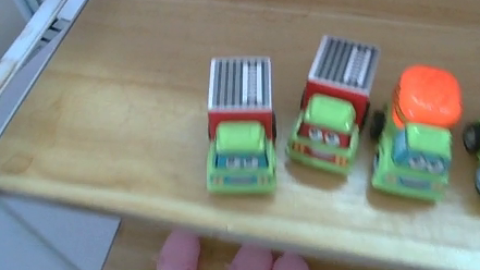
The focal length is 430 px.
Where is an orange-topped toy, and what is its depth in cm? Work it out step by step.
Pixel: (411, 129)
Edge pixels: (401, 194), (426, 66)
Apparent span = √((426 - 401)² + (194 - 66)²) = 130 px
Real span ≈ 5.5 cm
Distance from the camera = focal length · real span / apparent span = 430 · 5.5 / 130 = 18.2 cm
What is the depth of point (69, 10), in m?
0.77
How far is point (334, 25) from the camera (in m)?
0.25
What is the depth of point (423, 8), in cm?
25.6
